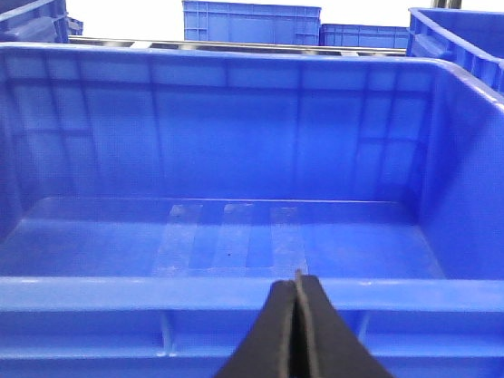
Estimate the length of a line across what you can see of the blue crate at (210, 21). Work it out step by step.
Real size ≈ 42.6 cm
Edge pixels: (184, 20), (319, 26)
Size in the image = √((319 − 184)² + (26 − 20)²) = 135 px
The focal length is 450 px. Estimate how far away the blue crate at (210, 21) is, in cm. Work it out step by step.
Depth = focal length × real size ÷ size in the image = 450 × 42.6 ÷ 135 = 142.0 cm
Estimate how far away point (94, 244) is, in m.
0.42
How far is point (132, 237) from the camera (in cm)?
43.6
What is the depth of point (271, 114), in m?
0.44
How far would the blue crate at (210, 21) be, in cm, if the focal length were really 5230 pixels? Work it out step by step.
Depth = focal length × real size ÷ size in the image = 5230 × 42.6 ÷ 135 = 1650.4 cm
